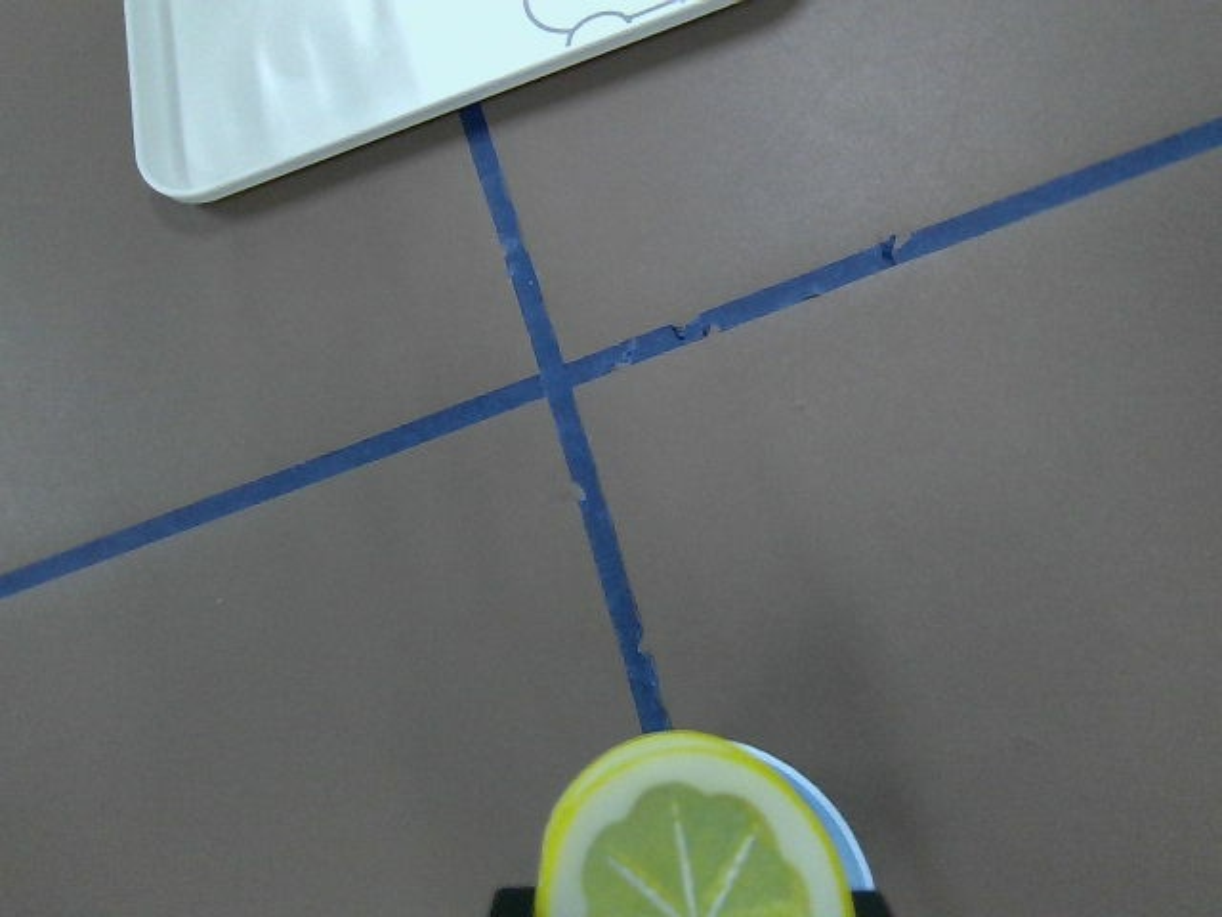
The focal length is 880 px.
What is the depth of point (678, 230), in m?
0.335
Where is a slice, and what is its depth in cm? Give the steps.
Location: (676, 826)
Edges: (548, 824), (820, 824)
Size in the image = 820 − 548 = 272 px
True size ≈ 4.3 cm
Distance = focal length × true size / size in the image = 880 × 4.3 / 272 = 13.9 cm
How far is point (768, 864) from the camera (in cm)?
13.5
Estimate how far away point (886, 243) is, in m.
0.315
